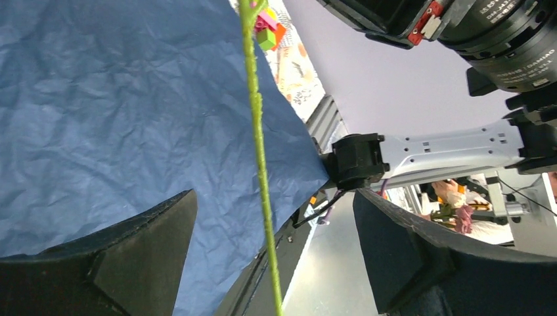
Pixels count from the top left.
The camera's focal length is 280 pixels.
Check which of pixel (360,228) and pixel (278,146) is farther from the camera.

Pixel (278,146).

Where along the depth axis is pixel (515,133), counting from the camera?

Approximately 40.5 cm.

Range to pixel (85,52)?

Approximately 25.8 cm.

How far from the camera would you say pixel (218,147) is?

Approximately 36.9 cm.

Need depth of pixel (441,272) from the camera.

Approximately 6.9 cm.

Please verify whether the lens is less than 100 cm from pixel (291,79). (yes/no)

Yes.

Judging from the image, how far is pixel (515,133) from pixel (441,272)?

Approximately 45.7 cm.

